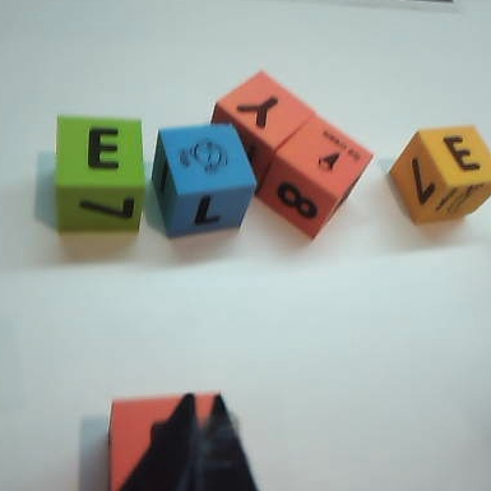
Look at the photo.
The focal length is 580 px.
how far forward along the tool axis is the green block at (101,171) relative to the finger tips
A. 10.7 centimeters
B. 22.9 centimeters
B
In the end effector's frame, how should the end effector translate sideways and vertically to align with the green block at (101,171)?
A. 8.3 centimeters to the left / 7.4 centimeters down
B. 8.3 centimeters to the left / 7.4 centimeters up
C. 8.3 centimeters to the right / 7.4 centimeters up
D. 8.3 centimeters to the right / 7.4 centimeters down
A
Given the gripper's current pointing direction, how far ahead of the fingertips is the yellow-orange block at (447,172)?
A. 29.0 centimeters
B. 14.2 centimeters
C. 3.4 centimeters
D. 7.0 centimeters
A
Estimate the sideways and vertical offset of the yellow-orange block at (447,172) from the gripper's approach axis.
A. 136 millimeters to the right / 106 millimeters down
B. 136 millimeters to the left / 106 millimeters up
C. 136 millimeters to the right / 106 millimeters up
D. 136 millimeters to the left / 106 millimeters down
A
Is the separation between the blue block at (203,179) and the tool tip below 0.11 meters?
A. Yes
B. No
B
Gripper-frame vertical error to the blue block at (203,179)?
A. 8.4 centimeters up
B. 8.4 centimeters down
B
